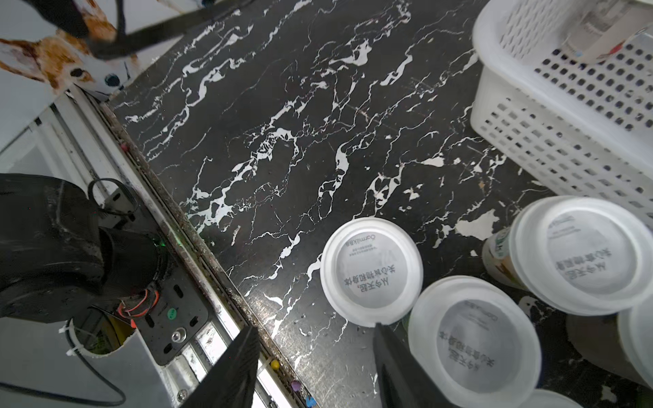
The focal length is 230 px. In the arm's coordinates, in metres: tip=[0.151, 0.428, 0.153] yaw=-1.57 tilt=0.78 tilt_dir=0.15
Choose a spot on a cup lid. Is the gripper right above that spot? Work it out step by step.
Cup lid: pixel (371, 270)
Spot straight below the gripper: (337, 306)
Gap right in the picture: about 0.029 m
Gap up in the picture: about 0.028 m
Picture right, in the arm's axes = (cos(yaw), sin(yaw)) = (cos(-1.57), sin(-1.57)) = (0.001, -1.000)
Picture up, in the arm's axes = (-sin(yaw), cos(yaw)) = (1.000, 0.001)
Move = gap right * picture right + gap up * picture up = 0.029 * (0.001, -1.000) + 0.028 * (1.000, 0.001) = (0.028, -0.029) m
New position = tip + move = (0.151, 0.428) + (0.028, -0.029) = (0.179, 0.399) m
Distance to move = sqrt(0.028^2 + (-0.029)^2) = 0.040 m
Lined up (within 0.02 m)? 0.040 >= 0.02, so no
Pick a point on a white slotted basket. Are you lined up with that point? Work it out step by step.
White slotted basket: pixel (530, 116)
Spot straight below the gripper: (337, 306)
Gap right in the picture: about 0.153 m
Gap up in the picture: about 0.134 m
Picture right, in the arm's axes = (cos(yaw), sin(yaw)) = (cos(-1.57), sin(-1.57)) = (0.001, -1.000)
Picture up, in the arm's axes = (-sin(yaw), cos(yaw)) = (1.000, 0.001)
Move = gap right * picture right + gap up * picture up = 0.153 * (0.001, -1.000) + 0.134 * (1.000, 0.001) = (0.134, -0.153) m
New position = tip + move = (0.151, 0.428) + (0.134, -0.153) = (0.285, 0.275) m
Distance to move = sqrt(0.134^2 + (-0.153)^2) = 0.203 m
Lined up (within 0.02 m)? 0.203 >= 0.02, so no
